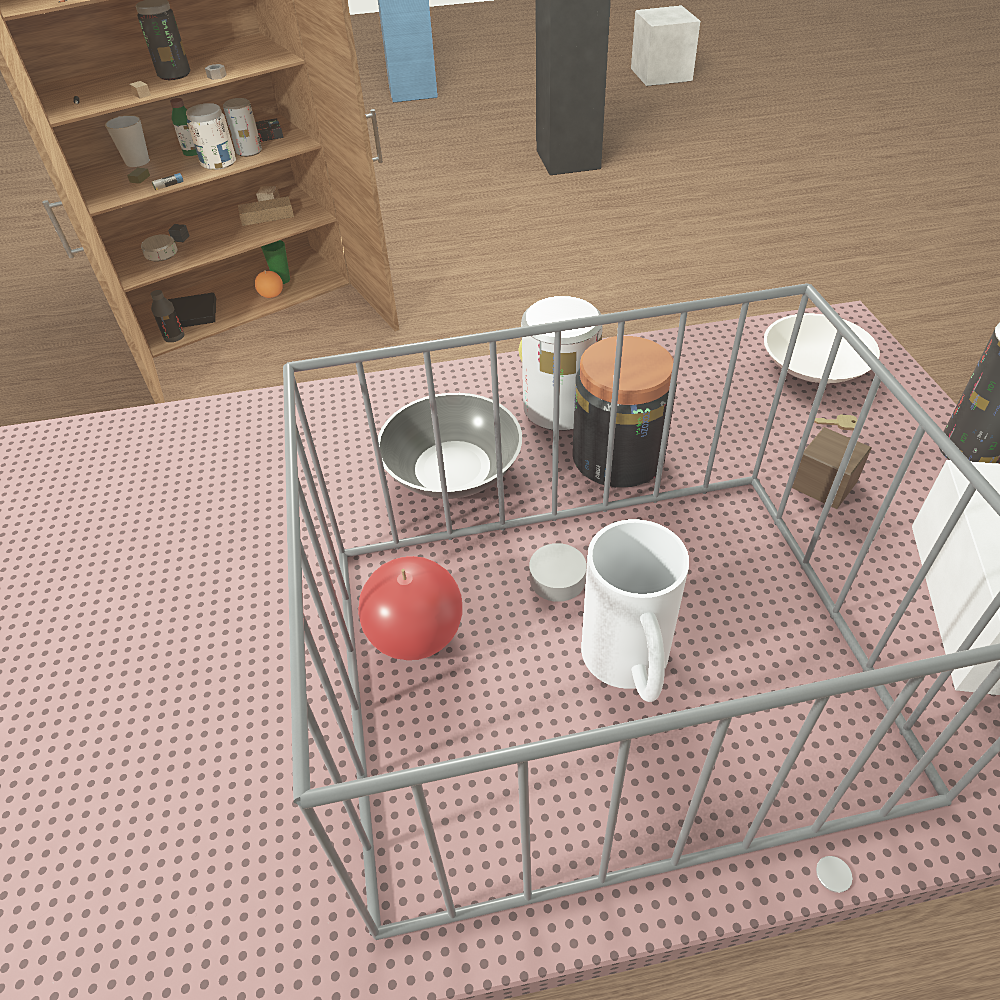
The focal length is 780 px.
<question>Camera-to-jar at pixel (633, 410) range?
1) 12.0 inches 2) 2.7 inches 3) 5.7 inches 4) 25.3 inches</question>
<answer>4</answer>
<question>Camera-to-pixel (680, 697) range?
1) 7.2 inches 2) 39.4 inches 3) 22.4 inches 4) 12.7 inches</question>
<answer>3</answer>
<question>Camera-to-pixel (414, 649) range?
1) 38.0 inches 2) 22.0 inches</question>
<answer>2</answer>
<question>Camera-to-cube at pixel (826, 466) range?
1) 48.1 inches 2) 26.2 inches 3) 7.7 inches 4) 14.2 inches</question>
<answer>2</answer>
<question>Camera-to-bowl at pixel (458, 442) range?
1) 141.9 inches 2) 84.3 inches 3) 29.8 inches 4) 50.1 inches</question>
<answer>3</answer>
